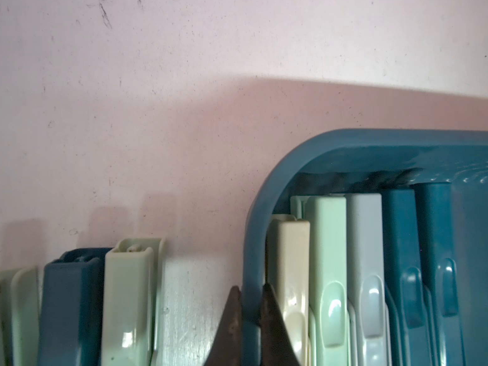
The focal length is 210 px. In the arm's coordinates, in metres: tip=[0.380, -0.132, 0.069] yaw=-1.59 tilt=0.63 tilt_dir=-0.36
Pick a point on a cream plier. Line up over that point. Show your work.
Cream plier: at (289, 272)
Where the gripper would land: (225, 268)
Gap right in the picture ≈ 0.031 m
Gap up in the picture ≈ 0.006 m
Picture right, in the arm's axes = (cos(yaw), sin(yaw)) = (cos(-1.59), sin(-1.59)) = (-0.019, -1.000)
Picture up, in the arm's axes = (-sin(yaw), cos(yaw)) = (1.000, -0.019)
Move = gap right · picture right + gap up · picture up = 0.031 · (-0.019, -1.000) + 0.006 · (1.000, -0.019) = (0.005, -0.031) m
Target = tip + move = (0.380, -0.132) + (0.005, -0.031) = (0.385, -0.163) m
Length of the move = √(0.005² + (-0.031)²) = 0.031 m
Lined up to begin with (within 0.02 m)? 0.031 ≥ 0.02, so no
